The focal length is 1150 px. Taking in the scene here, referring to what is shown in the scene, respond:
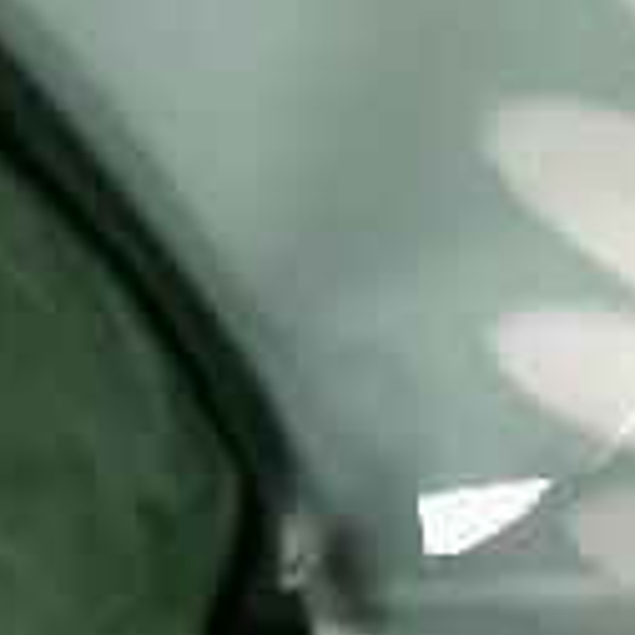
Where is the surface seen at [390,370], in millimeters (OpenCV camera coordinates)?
(9, 7, 144)

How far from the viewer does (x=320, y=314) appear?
14.4cm

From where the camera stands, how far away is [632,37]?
0.104 metres

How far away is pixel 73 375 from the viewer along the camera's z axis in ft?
0.563

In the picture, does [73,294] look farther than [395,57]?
Yes

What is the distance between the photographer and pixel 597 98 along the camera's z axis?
0.354ft

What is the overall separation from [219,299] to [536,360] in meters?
0.043

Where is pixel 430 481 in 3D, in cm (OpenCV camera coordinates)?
(1.5, 2.1, 15.2)

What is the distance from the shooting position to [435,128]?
119 mm

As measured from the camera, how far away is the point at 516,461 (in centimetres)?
14.1

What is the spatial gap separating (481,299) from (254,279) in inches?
1.20

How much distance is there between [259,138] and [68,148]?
32 mm

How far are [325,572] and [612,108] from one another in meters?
0.093

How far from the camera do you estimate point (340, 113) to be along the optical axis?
0.406 feet

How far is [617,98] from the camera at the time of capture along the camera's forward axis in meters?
0.107

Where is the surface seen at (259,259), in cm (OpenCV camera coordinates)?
(-0.7, -0.7, 14.3)

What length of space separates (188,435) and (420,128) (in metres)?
0.064

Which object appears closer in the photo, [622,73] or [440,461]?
[622,73]

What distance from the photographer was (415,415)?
14.6 centimetres

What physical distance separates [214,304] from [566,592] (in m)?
0.059
